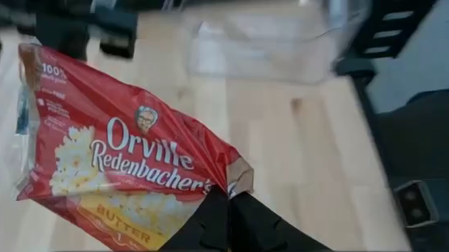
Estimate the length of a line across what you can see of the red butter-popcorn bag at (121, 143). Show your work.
Real size ≈ 7.3 cm
Edge pixels: (77, 225), (149, 92)
Size in the image = √((149 - 77)² + (225 - 92)²) = 151 px
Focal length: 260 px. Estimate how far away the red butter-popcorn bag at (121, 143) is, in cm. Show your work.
Depth = focal length × real size / size in the image = 260 × 7.3 / 151 = 12.6 cm
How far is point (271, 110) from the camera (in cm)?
38.1
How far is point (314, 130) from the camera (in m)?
0.358
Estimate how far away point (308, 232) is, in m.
0.299
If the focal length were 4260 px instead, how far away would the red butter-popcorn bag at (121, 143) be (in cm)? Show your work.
Depth = focal length × real size / size in the image = 4260 × 7.3 / 151 = 205.9 cm
